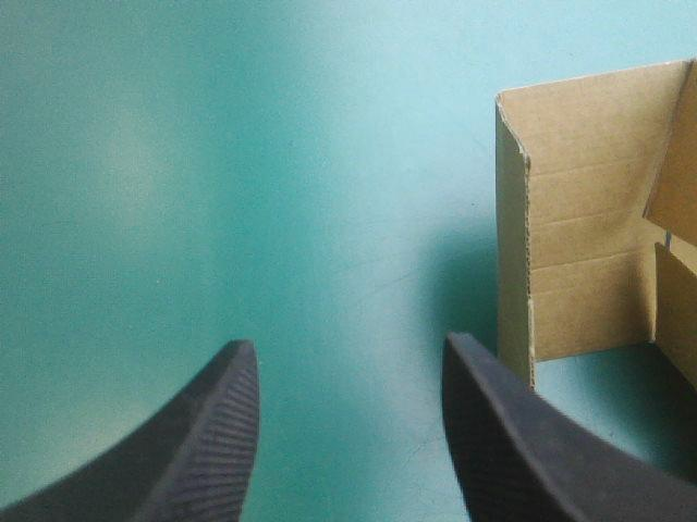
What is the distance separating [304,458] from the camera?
1.106 feet

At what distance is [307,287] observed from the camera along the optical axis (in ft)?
1.217

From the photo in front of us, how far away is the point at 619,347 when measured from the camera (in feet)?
1.156

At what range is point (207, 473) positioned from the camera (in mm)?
83

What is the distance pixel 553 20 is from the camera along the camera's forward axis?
0.433 m

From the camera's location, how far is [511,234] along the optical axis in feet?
0.854

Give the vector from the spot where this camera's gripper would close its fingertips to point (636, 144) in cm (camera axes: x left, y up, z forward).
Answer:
(-14.7, 7.8, 15.6)

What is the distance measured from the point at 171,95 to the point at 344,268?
0.195 metres

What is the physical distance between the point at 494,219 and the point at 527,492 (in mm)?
327

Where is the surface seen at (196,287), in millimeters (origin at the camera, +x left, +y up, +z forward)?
(102, -37, 373)

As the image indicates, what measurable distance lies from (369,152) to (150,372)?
0.216 m

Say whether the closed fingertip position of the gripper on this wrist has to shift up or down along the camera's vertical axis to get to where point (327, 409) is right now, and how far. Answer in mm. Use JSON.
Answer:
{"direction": "down", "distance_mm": 81}

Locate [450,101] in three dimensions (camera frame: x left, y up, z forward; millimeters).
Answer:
(-81, 102, 414)

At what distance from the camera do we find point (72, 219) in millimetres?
392

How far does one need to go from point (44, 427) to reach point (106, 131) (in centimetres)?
21.4

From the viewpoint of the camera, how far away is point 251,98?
1.376 ft

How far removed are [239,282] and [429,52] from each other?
233 millimetres

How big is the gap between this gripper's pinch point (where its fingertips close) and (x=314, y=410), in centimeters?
24.1

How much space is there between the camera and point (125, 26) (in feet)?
1.453

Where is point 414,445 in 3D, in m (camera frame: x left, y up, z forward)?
(-0.044, -0.132, 0.338)

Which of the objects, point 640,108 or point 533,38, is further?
point 533,38

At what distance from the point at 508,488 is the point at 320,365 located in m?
0.284

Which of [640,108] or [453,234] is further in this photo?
[453,234]

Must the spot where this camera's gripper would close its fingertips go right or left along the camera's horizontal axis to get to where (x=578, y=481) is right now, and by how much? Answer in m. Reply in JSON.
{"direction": "right", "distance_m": 0.026}
